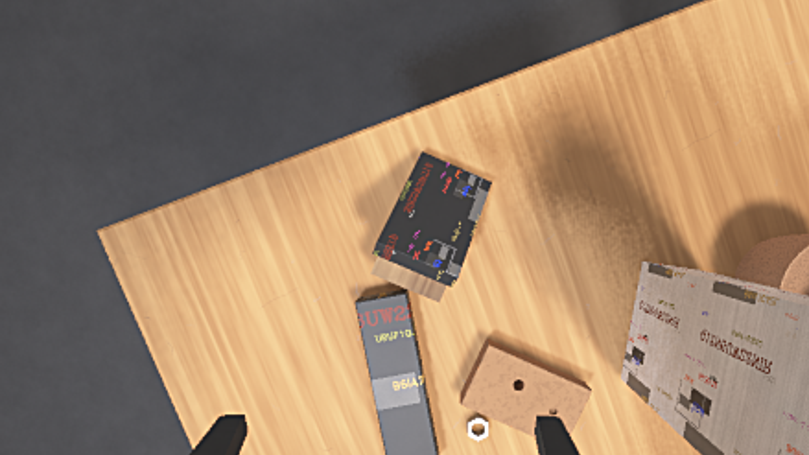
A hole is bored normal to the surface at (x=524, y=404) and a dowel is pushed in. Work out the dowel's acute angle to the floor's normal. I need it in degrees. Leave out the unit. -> 0
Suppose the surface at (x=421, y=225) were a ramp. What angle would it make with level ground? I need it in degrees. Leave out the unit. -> 41
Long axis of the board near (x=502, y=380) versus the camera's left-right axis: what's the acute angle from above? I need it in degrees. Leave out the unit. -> 24
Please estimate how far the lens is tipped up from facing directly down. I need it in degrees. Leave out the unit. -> 4
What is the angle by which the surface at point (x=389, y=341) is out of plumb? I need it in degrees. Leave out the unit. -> 90
